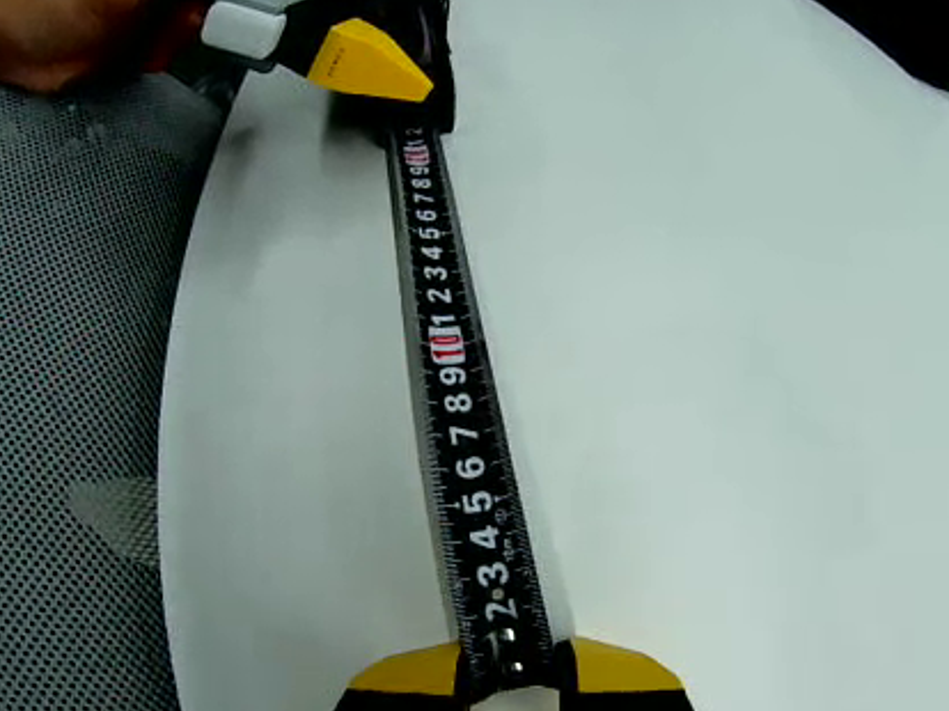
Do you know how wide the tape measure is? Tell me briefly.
Around 2.2 centimetres across.

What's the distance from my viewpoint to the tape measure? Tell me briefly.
I'd say 11.6 centimetres.

